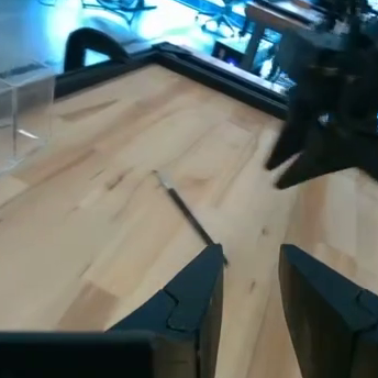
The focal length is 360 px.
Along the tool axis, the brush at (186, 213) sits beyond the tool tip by 0.23 metres.
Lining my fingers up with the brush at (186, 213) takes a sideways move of 0.05 metres left.
